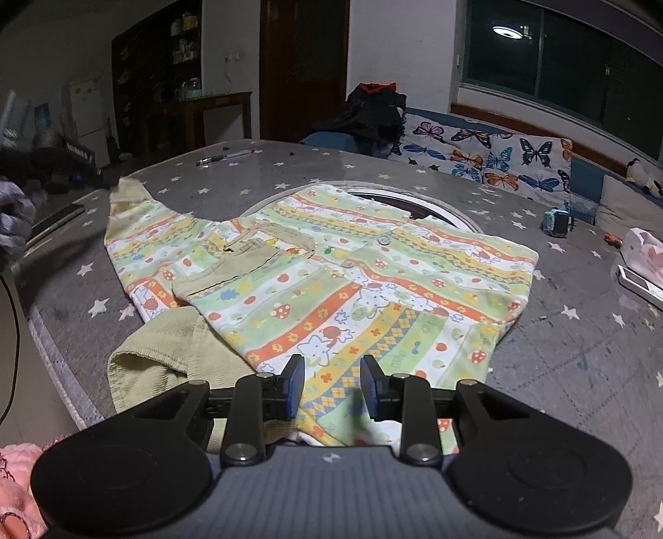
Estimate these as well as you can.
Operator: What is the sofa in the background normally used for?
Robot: It is normally used for sitting and relaxing.
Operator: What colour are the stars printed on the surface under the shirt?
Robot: The stars are white.
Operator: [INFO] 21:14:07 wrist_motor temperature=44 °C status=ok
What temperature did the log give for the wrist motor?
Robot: 44 °C
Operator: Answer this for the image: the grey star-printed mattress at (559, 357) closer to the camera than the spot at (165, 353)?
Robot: No.
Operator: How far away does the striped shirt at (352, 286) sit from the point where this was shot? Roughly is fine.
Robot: About 24 centimetres.
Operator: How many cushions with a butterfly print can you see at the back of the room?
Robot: Two
